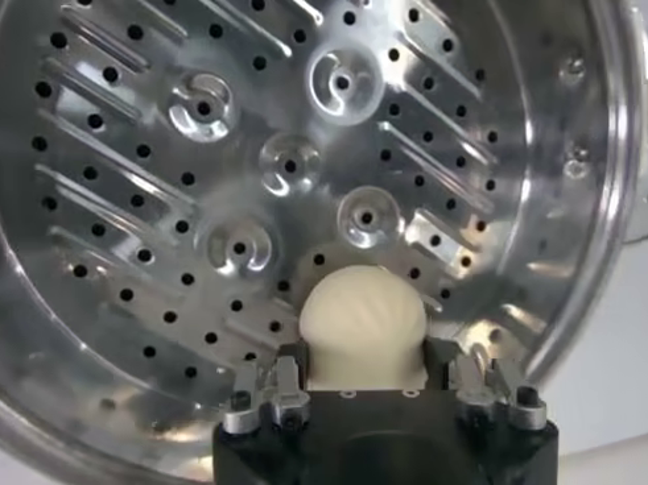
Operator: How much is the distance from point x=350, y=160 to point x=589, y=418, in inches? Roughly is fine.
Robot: 18 inches.
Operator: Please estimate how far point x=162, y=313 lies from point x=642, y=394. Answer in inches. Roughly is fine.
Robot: 21 inches.
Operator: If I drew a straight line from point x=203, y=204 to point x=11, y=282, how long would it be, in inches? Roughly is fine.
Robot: 4 inches.
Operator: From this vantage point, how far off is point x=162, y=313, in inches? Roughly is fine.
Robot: 9 inches.
